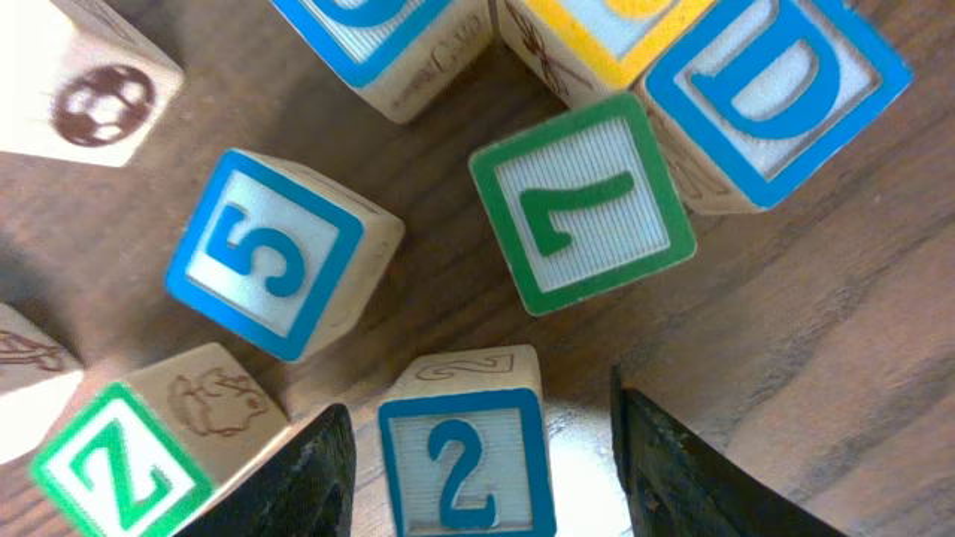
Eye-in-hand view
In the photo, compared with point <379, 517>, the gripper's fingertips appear higher.
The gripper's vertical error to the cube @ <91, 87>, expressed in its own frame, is 6 cm up.
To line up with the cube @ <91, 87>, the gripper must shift left.
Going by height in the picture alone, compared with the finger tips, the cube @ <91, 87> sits higher.
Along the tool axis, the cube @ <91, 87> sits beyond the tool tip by 3 cm.
